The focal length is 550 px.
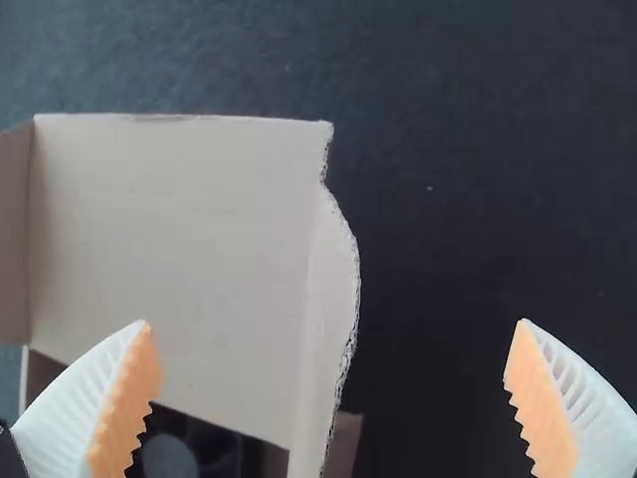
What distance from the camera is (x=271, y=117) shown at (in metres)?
0.337

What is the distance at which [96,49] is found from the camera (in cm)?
40.1

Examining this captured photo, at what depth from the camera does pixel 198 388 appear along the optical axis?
0.214 meters

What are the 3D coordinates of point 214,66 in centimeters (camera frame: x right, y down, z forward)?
(-7.8, -12.9, 35.7)

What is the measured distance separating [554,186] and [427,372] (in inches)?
4.92

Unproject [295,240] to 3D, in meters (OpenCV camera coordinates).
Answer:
(-0.011, -0.004, 0.197)

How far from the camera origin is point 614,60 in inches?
10.88

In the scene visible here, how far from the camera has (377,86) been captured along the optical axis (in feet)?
1.046

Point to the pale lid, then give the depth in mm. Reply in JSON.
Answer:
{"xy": [190, 270], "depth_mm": 212}

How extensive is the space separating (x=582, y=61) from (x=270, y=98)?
0.202 m

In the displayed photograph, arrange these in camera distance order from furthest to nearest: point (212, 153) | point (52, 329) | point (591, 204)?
1. point (591, 204)
2. point (52, 329)
3. point (212, 153)

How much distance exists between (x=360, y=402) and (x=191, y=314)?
124 mm

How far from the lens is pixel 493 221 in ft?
0.944

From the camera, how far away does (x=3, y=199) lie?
0.737ft

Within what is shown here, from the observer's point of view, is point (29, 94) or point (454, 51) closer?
point (454, 51)

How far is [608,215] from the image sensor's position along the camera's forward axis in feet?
0.880

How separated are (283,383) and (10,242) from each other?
155 mm

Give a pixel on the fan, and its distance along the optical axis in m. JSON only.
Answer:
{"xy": [170, 461], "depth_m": 0.291}

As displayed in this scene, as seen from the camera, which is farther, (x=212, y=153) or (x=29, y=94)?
(x=29, y=94)
